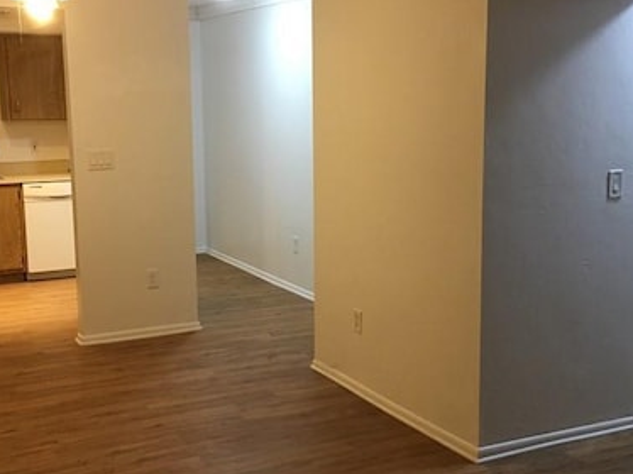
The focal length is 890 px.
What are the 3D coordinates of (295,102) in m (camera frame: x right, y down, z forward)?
(-0.16, -1.01, 6.71)

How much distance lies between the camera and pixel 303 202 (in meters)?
6.75

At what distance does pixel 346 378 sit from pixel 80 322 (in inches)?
74.1

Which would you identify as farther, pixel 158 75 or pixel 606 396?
pixel 158 75

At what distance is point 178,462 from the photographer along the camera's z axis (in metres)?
3.81

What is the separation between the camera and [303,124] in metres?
6.64

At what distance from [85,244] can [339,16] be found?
219 centimetres

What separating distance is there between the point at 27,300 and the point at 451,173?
418 centimetres

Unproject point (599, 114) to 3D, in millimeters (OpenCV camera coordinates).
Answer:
(1198, -518, 3785)

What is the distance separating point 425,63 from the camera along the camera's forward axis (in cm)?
386

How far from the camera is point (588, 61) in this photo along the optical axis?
372 cm

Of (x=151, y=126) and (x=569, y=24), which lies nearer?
(x=569, y=24)

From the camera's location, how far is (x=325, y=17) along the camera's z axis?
4.62 meters

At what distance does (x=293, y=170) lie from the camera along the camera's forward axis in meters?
6.84

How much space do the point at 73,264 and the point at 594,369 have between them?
4.88 metres

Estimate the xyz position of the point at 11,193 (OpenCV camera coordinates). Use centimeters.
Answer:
(-250, -35, 727)

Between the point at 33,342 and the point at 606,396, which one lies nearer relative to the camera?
the point at 606,396

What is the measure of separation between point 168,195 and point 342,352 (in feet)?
5.55

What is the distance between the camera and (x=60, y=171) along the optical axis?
803 cm

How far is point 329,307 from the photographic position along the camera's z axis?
16.0 ft

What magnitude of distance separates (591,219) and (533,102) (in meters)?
0.60
